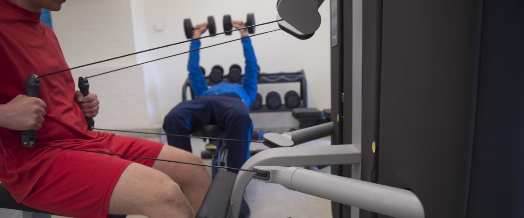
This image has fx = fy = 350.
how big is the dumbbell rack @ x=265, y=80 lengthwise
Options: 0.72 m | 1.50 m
1.50 m
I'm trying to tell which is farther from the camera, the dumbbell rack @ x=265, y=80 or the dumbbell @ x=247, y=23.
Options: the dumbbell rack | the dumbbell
the dumbbell rack
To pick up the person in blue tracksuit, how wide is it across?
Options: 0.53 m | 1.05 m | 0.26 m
0.53 m
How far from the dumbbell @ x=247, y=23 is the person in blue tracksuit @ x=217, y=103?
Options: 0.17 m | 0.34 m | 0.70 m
0.70 m
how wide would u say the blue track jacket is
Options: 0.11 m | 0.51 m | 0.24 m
0.51 m
